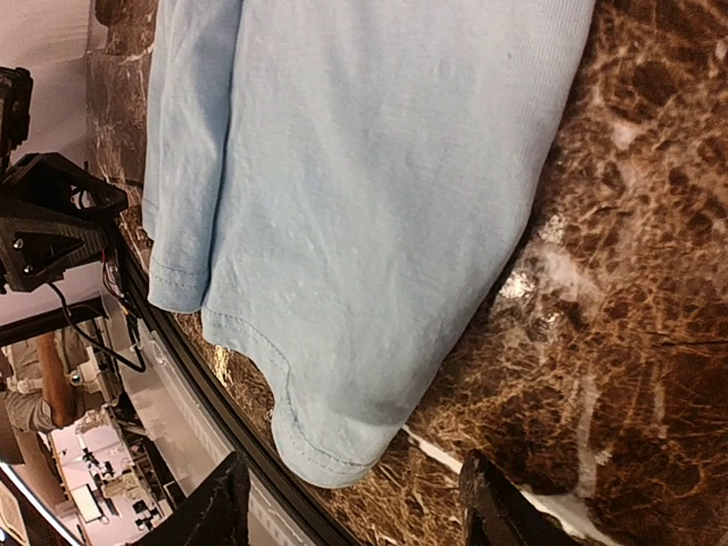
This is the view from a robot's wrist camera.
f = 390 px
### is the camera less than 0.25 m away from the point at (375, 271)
Yes

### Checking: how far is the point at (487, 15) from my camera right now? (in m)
Around 0.064 m

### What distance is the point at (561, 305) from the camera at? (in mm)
Around 75 mm

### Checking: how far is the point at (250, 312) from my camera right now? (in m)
Around 0.156 m

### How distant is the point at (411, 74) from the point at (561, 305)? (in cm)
Around 6.2 cm

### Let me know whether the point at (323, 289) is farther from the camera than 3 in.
Yes

